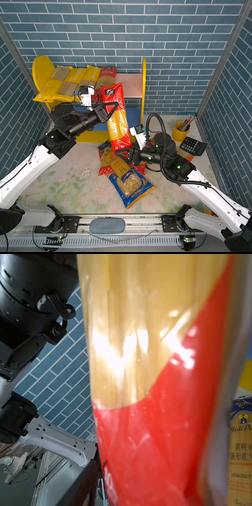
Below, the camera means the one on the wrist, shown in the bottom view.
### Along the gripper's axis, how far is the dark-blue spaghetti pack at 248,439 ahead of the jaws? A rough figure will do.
14 centimeters more.

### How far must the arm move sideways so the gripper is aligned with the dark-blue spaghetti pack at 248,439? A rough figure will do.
23 centimeters to the right or so.

